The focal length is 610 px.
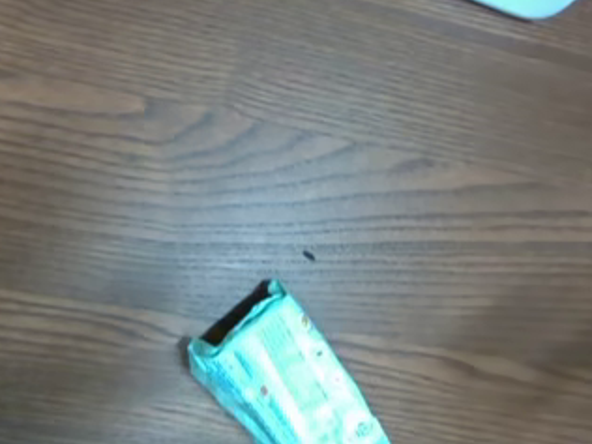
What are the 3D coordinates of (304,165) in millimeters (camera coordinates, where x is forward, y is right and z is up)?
(380, 4, 34)

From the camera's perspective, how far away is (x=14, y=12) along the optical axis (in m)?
0.337

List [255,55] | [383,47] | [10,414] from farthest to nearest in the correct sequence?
[383,47]
[255,55]
[10,414]

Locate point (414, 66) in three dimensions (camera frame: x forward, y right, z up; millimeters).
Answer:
(407, 75, 99)

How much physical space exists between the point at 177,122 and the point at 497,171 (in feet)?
0.696

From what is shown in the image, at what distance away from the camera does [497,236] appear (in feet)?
1.360

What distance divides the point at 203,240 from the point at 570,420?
0.910 ft

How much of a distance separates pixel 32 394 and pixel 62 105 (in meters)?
0.164

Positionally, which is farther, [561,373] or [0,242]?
[561,373]

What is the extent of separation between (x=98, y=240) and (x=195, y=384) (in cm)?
10.1

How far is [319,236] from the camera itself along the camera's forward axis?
14.90 inches

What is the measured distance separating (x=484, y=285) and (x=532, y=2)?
0.182m

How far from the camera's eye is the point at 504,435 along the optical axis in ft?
1.328

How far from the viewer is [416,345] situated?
0.392m

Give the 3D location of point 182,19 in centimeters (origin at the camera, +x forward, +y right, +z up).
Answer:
(36.5, -6.8, 12.0)

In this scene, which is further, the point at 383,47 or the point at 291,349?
the point at 383,47

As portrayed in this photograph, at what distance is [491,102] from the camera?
1.382 feet

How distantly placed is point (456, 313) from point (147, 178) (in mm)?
214

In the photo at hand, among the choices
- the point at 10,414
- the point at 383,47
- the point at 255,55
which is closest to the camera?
the point at 10,414

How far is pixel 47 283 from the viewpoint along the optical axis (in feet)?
1.081

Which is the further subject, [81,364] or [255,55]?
[255,55]

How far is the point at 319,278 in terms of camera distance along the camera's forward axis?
1.235 ft

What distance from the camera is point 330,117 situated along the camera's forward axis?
0.387 meters
